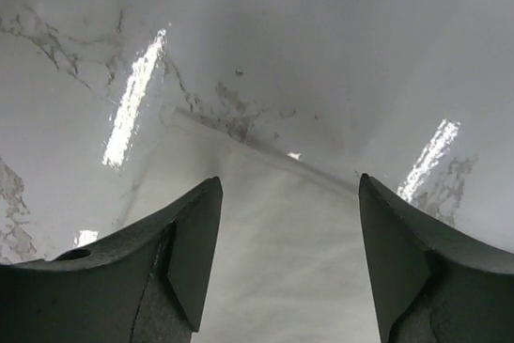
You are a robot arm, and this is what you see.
> If I'm looking through this camera, how far away is the white cloth at (289, 295)?
196mm
